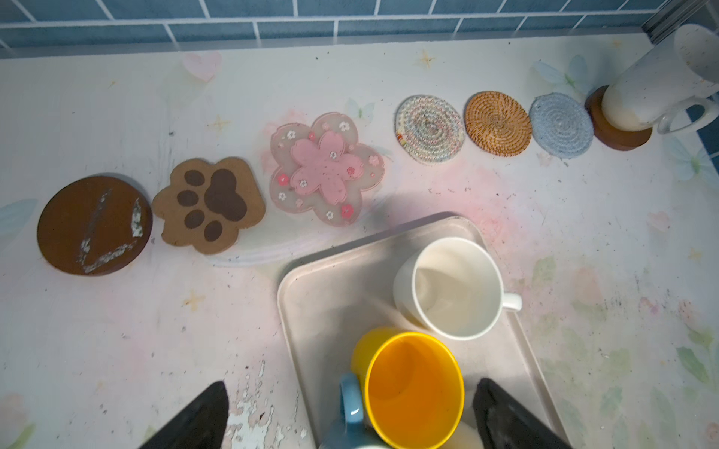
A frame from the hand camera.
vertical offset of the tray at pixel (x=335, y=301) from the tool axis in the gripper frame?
In gripper coordinates, the vertical correction needed to align with the tray at pixel (x=335, y=301) is 4.2 inches down.
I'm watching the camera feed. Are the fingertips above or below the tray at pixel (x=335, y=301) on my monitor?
In the image, the fingertips are below the tray at pixel (x=335, y=301).
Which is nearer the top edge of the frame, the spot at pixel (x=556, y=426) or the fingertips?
The fingertips are closer to the top edge than the spot at pixel (x=556, y=426).
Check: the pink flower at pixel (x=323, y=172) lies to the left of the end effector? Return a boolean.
true
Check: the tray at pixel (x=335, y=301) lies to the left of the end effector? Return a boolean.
true
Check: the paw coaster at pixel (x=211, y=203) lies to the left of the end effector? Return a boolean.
true
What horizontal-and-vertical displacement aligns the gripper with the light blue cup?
To point right at the light blue cup, I need to shift 0.0 inches to the left and 4.9 inches down.
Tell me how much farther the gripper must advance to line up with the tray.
The forward distance from the fingertips along the tool axis to the tray is 7.0 inches.
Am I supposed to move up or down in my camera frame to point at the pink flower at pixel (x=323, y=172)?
Going by the hand-eye camera, the hand must shift toward the pink flower at pixel (x=323, y=172) up.
